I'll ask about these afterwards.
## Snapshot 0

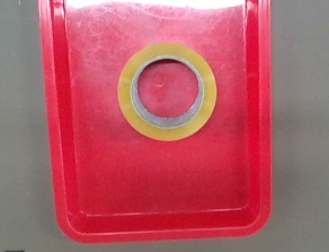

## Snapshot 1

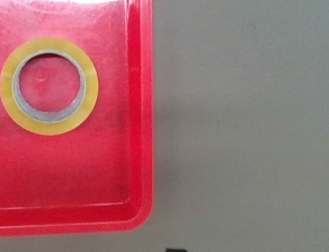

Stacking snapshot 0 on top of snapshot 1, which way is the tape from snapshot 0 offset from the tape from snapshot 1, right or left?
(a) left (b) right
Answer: b
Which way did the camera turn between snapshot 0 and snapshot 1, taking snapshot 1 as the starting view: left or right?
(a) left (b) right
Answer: a
